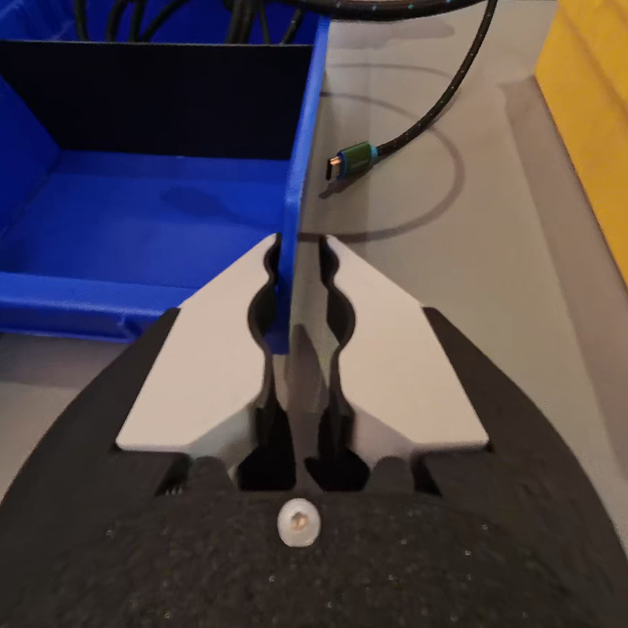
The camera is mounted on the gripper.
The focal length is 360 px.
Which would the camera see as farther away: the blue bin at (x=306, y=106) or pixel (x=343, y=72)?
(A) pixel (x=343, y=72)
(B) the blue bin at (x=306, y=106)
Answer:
A
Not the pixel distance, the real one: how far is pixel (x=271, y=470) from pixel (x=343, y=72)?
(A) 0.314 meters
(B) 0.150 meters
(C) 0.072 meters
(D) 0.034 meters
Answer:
A
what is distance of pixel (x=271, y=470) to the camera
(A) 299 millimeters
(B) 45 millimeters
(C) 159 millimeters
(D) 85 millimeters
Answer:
C
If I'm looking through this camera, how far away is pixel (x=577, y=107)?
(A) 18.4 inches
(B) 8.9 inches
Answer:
B
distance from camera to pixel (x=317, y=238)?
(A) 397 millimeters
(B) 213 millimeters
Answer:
B
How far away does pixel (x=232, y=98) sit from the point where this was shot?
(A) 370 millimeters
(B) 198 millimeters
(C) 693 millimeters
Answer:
B
